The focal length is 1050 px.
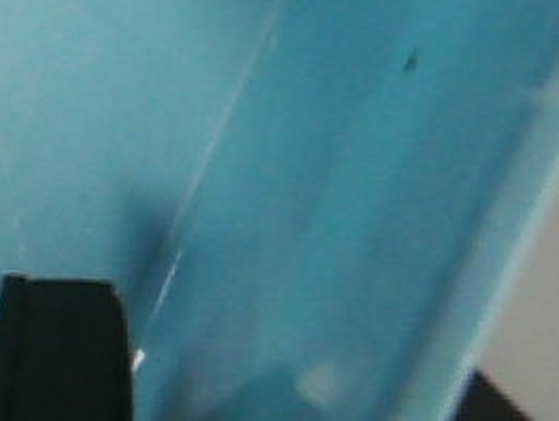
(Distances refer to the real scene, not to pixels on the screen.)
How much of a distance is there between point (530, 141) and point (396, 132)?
18mm

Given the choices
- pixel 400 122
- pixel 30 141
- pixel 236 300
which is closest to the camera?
pixel 400 122

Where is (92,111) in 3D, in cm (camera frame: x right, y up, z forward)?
(-2.5, 1.3, 13.7)

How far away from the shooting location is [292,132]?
0.116 m

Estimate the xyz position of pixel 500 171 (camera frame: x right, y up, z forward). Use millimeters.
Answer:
(15, 3, 72)

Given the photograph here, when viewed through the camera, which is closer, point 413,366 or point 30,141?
point 413,366

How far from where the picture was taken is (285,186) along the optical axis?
0.365ft

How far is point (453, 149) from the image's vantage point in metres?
0.077

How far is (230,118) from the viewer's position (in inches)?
5.46

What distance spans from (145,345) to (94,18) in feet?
0.141

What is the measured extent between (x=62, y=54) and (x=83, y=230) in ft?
0.078

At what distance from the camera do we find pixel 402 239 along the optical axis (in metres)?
0.079

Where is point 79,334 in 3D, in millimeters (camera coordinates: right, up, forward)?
(-19, -12, 101)

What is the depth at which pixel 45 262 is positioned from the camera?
141 millimetres

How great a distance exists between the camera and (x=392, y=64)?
96mm

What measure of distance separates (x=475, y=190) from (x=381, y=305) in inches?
0.41

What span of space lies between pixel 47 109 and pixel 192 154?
2.0 centimetres

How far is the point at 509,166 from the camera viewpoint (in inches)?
2.85

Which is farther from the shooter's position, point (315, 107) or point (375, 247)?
point (315, 107)

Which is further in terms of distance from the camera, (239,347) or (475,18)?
(239,347)

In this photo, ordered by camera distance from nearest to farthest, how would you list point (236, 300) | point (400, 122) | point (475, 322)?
point (475, 322), point (400, 122), point (236, 300)

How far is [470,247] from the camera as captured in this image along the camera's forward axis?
7.0 cm

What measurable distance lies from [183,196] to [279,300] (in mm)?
48
